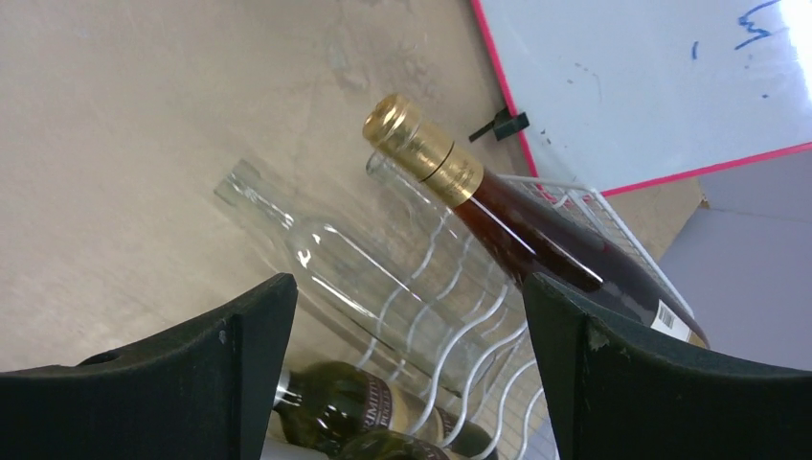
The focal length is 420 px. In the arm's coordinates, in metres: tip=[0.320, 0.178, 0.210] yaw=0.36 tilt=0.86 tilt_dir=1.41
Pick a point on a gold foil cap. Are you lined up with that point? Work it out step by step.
Gold foil cap: pixel (410, 139)
Spot straight below the gripper: (281, 215)
Offset right in the picture ~ 0.030 m
Offset up in the picture ~ 0.052 m
Picture right, in the arm's axes = (cos(yaw), sin(yaw)) = (cos(0.36), sin(0.36)) = (0.936, 0.352)
Picture up, in the arm's axes = (-sin(yaw), cos(yaw)) = (-0.352, 0.936)
Move = offset right * picture right + offset up * picture up = 0.030 * (0.936, 0.352) + 0.052 * (-0.352, 0.936) = (0.010, 0.059) m
New position = tip + move = (0.320, 0.178) + (0.010, 0.059) = (0.330, 0.237) m
Length of the move = sqrt(0.010**2 + 0.059**2) = 0.060 m
Lined up (within 0.02 m)? 0.060 >= 0.02, so no
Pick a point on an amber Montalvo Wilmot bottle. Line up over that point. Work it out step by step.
Amber Montalvo Wilmot bottle: pixel (531, 239)
Spot straight below the gripper: (281, 215)
Offset right in the picture ~ 0.106 m
Offset up in the picture ~ -0.002 m
Picture right, in the arm's axes = (cos(yaw), sin(yaw)) = (cos(0.36), sin(0.36)) = (0.936, 0.352)
Picture up, in the arm's axes = (-sin(yaw), cos(yaw)) = (-0.352, 0.936)
Move = offset right * picture right + offset up * picture up = 0.106 * (0.936, 0.352) + (-0.002) * (-0.352, 0.936) = (0.100, 0.035) m
New position = tip + move = (0.320, 0.178) + (0.100, 0.035) = (0.420, 0.213) m
Length of the move = sqrt(0.100**2 + 0.035**2) = 0.106 m
Already lined up (within 0.02 m)? 0.106 >= 0.02, so no
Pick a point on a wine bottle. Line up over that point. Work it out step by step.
Wine bottle: pixel (336, 402)
Spot straight below the gripper: (281, 215)
Offset right in the picture ~ 0.018 m
Offset up in the picture ~ -0.131 m
Picture right, in the arm's axes = (cos(yaw), sin(yaw)) = (cos(0.36), sin(0.36)) = (0.936, 0.352)
Picture up, in the arm's axes = (-sin(yaw), cos(yaw)) = (-0.352, 0.936)
Move = offset right * picture right + offset up * picture up = 0.018 * (0.936, 0.352) + (-0.131) * (-0.352, 0.936) = (0.063, -0.116) m
New position = tip + move = (0.320, 0.178) + (0.063, -0.116) = (0.383, 0.062) m
Length of the move = sqrt(0.063**2 + (-0.116)**2) = 0.132 m
Already lined up (within 0.02 m)? 0.132 >= 0.02, so no
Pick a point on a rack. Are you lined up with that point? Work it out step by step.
Rack: pixel (500, 402)
Spot straight below the gripper: (281, 215)
Offset right in the picture ~ 0.221 m
Offset up in the picture ~ -0.220 m
Picture right, in the arm's axes = (cos(yaw), sin(yaw)) = (cos(0.36), sin(0.36)) = (0.936, 0.352)
Picture up, in the arm's axes = (-sin(yaw), cos(yaw)) = (-0.352, 0.936)
Move = offset right * picture right + offset up * picture up = 0.221 * (0.936, 0.352) + (-0.220) * (-0.352, 0.936) = (0.284, -0.128) m
New position = tip + move = (0.320, 0.178) + (0.284, -0.128) = (0.604, 0.050) m
Length of the move = sqrt(0.284**2 + (-0.128)**2) = 0.312 m
Lined up (within 0.02 m)? 0.312 >= 0.02, so no
